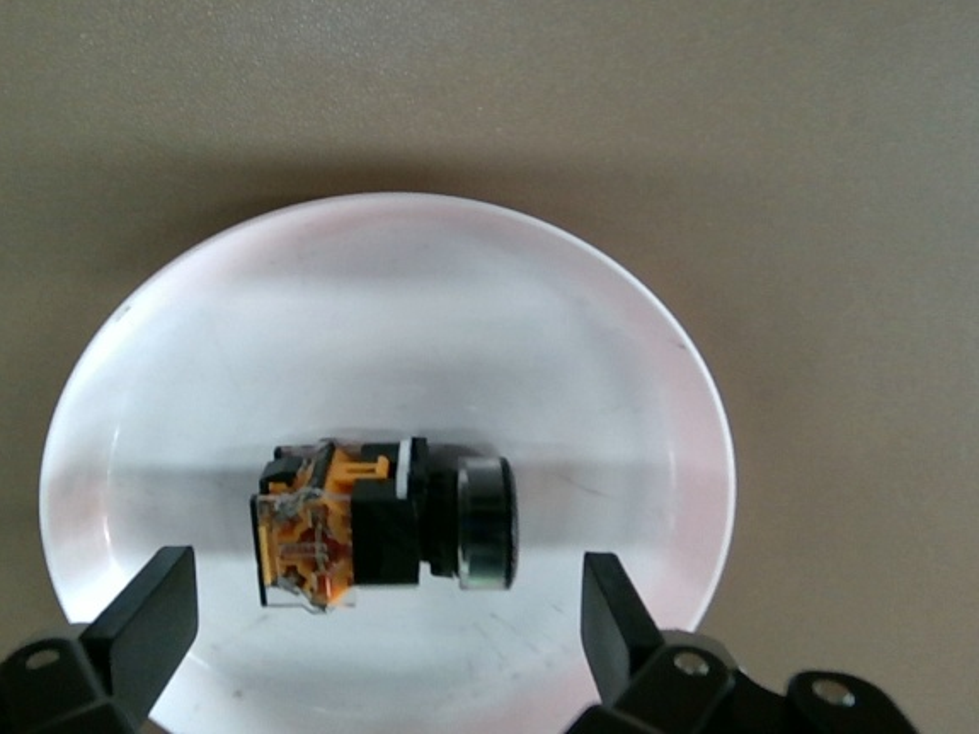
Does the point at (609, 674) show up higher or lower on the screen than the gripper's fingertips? In the photo, the point at (609, 674) appears lower than the gripper's fingertips.
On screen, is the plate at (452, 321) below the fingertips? No.
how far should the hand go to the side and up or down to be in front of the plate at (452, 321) The in-plane displacement between the gripper axis and the plate at (452, 321) amounts to 1.5 cm to the right and 6.0 cm up.
